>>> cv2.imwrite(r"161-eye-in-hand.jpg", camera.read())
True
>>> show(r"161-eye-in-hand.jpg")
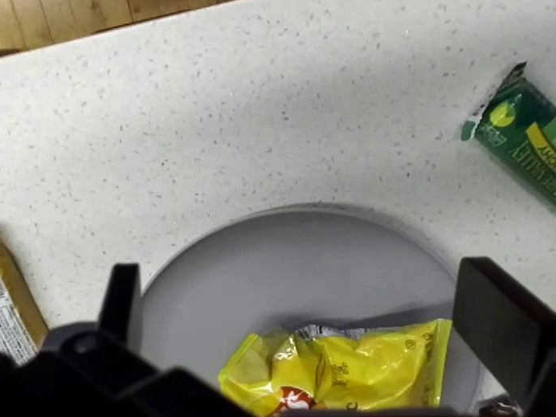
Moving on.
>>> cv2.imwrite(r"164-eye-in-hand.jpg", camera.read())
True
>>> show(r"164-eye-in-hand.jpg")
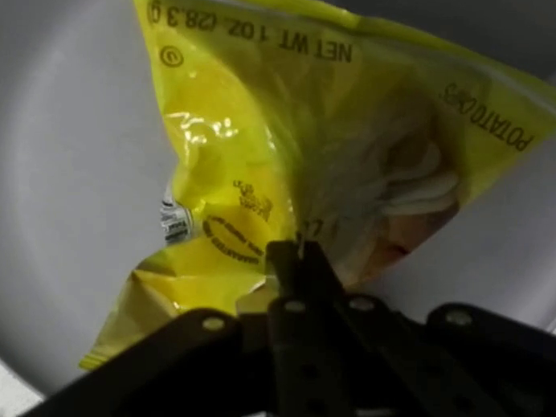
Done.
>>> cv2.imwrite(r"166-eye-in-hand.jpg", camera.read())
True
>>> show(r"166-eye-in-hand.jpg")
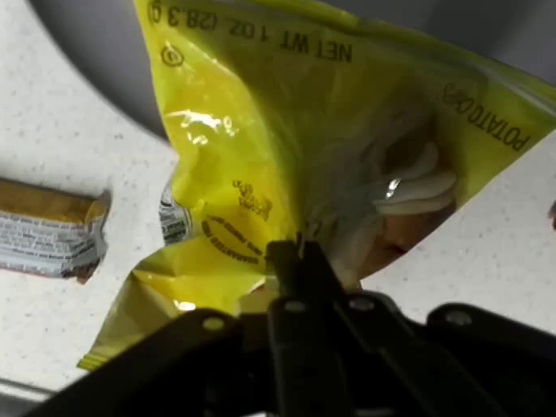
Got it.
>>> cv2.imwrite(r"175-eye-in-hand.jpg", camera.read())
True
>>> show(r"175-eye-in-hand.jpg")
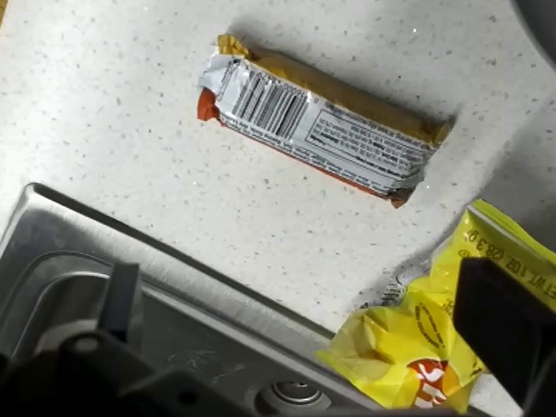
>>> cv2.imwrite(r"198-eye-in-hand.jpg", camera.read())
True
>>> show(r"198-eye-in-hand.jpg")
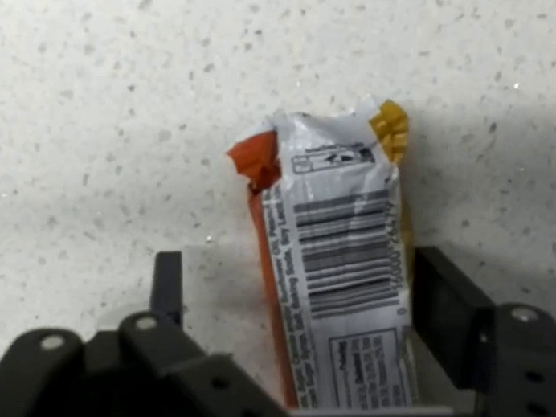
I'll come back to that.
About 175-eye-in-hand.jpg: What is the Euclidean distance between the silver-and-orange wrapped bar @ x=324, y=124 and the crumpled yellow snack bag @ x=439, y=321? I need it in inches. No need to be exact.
5 in
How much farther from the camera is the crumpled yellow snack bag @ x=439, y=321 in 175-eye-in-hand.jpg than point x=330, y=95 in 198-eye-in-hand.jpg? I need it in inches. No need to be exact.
7 in
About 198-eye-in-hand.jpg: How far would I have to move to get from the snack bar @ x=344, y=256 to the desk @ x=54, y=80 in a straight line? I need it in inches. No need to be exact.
4 in
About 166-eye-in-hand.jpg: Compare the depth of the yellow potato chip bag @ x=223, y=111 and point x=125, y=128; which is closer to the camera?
the yellow potato chip bag @ x=223, y=111
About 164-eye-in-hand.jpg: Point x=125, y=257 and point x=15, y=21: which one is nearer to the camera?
point x=15, y=21
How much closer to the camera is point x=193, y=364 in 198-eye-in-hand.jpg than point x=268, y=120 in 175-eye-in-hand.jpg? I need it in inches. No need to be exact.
7 in
